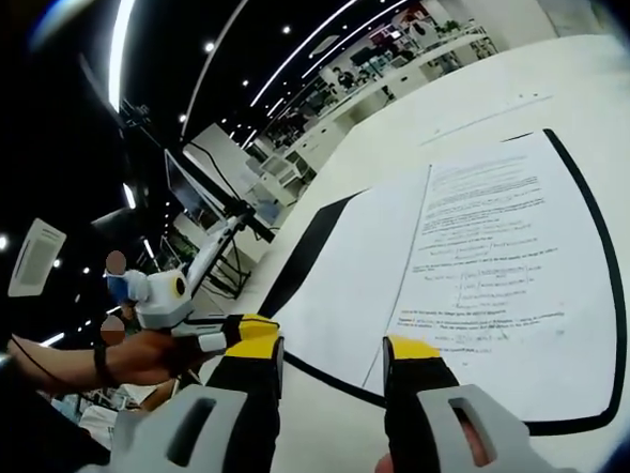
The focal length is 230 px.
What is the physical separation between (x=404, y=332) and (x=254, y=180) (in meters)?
4.396

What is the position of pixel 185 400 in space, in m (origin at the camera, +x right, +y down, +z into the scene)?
(-0.037, 0.045, 0.043)

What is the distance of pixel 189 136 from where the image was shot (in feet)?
13.319

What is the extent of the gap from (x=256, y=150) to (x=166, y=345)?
5345 mm

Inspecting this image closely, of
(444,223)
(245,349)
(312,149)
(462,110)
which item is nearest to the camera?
(245,349)

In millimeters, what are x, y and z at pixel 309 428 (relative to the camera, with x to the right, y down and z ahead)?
(-8, 179, 156)

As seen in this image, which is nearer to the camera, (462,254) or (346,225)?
(462,254)

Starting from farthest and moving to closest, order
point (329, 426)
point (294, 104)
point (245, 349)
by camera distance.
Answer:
point (294, 104) → point (329, 426) → point (245, 349)

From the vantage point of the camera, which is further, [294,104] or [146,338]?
[294,104]

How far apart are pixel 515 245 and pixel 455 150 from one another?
0.221 metres

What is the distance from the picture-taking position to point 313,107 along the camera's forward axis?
4688 mm

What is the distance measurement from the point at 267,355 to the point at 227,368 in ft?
0.055

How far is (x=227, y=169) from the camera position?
4111mm

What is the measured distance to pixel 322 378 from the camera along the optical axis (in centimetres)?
19.4

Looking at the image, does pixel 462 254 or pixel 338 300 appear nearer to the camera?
pixel 462 254

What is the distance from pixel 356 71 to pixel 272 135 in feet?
8.311

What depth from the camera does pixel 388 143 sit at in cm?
50.9

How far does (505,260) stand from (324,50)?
628.7 centimetres

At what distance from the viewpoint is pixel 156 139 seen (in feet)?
1.394

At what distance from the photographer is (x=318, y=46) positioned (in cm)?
408.3

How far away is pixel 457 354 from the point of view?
0.112 metres

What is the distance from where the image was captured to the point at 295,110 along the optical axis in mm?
4683

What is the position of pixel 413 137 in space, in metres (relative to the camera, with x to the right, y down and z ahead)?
(0.212, -0.219, 0.429)
